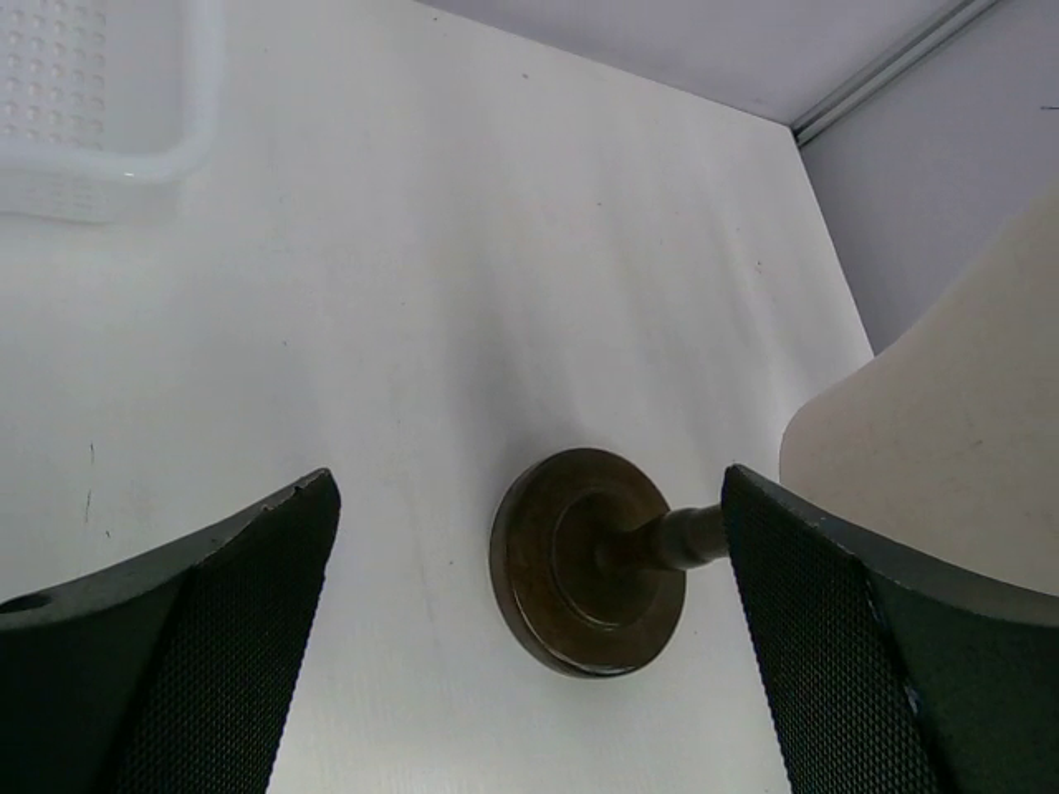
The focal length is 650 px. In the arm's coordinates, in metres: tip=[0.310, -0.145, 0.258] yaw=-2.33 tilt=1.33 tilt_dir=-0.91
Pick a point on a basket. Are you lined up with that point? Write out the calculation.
Basket: at (108, 81)
Going straight down, the gripper lands at: (293, 595)
Gap right in the picture: about -0.148 m
Gap up in the picture: about 0.280 m
Picture right, in the arm's axes = (cos(yaw), sin(yaw)) = (cos(-2.33), sin(-2.33)) = (-0.688, -0.725)
Picture up, in the arm's axes = (-sin(yaw), cos(yaw)) = (0.725, -0.688)
Move = gap right * picture right + gap up * picture up = -0.148 * (-0.688, -0.725) + 0.280 * (0.725, -0.688) = (0.305, -0.085) m
Goal = tip + move = (0.310, -0.145) + (0.305, -0.085) = (0.615, -0.230) m
Distance to move = sqrt(0.305^2 + (-0.085)^2) = 0.317 m
Lined up (within 0.02 m)? 0.317 >= 0.02, so no
